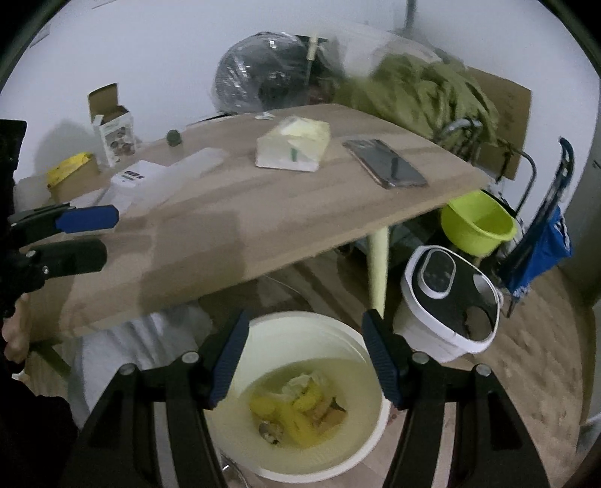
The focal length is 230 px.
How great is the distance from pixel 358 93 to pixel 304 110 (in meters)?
0.186

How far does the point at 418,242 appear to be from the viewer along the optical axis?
1057 mm

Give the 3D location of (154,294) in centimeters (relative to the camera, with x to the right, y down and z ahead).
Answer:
(-13.4, 3.8, 17.3)

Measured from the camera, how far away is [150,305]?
169 millimetres

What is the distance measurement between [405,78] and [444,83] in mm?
157

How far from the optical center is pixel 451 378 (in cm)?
6.3

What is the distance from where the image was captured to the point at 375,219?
236 mm

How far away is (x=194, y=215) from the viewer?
0.249m

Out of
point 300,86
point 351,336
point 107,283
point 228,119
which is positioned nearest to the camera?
point 107,283

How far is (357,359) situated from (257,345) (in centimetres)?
14.5

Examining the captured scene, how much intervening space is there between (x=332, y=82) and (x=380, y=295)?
797 millimetres

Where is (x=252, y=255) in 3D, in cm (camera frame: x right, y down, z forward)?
(-4.7, 0.4, 20.4)

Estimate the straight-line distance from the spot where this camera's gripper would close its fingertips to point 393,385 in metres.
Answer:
0.070

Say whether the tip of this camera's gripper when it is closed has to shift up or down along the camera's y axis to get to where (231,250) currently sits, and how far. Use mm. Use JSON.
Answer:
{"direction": "up", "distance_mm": 37}

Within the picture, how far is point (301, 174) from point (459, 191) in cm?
24.8

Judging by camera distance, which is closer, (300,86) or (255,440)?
(255,440)

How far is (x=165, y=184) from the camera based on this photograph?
284mm

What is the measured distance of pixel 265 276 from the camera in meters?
1.062

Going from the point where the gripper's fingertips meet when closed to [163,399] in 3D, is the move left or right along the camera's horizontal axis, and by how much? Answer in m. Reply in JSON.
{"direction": "left", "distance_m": 0.054}

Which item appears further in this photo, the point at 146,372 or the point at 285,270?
the point at 285,270

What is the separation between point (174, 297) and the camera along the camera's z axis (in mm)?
176

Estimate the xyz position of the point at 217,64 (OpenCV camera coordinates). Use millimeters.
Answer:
(-337, -729, 627)

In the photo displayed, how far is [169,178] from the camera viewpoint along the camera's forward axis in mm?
286

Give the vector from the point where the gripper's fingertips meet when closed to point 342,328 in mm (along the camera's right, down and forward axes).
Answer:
(51, 69, 169)

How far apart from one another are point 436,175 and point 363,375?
0.325 meters

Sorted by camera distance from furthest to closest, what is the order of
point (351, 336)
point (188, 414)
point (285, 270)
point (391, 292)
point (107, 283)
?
1. point (285, 270)
2. point (391, 292)
3. point (351, 336)
4. point (107, 283)
5. point (188, 414)

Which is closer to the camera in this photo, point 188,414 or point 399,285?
point 188,414
